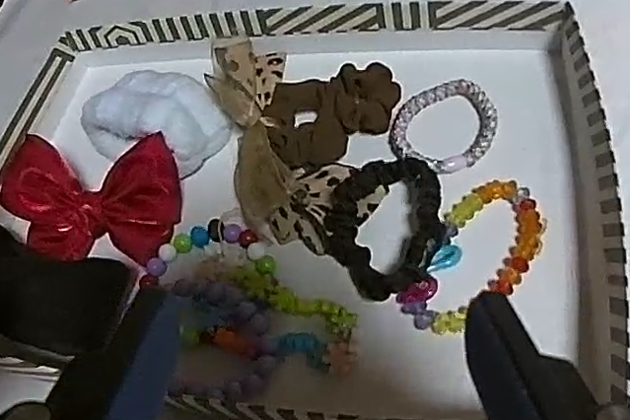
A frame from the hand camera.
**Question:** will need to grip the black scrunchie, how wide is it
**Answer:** That'd be about 5.3 centimetres.

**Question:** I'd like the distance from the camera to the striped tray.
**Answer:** Approximately 29.2 centimetres.

